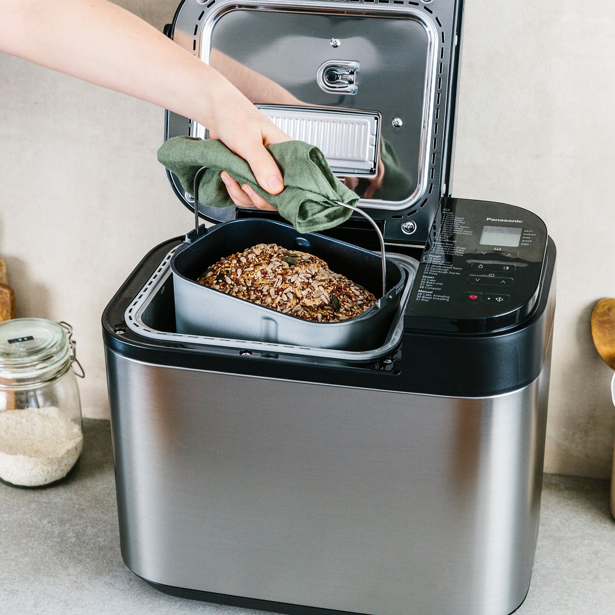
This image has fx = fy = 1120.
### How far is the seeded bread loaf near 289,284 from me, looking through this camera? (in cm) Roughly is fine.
90 cm.

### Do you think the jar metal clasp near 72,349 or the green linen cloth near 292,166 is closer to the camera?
Closer: the green linen cloth

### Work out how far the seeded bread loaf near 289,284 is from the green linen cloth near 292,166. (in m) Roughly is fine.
Looks like 0.10 m.

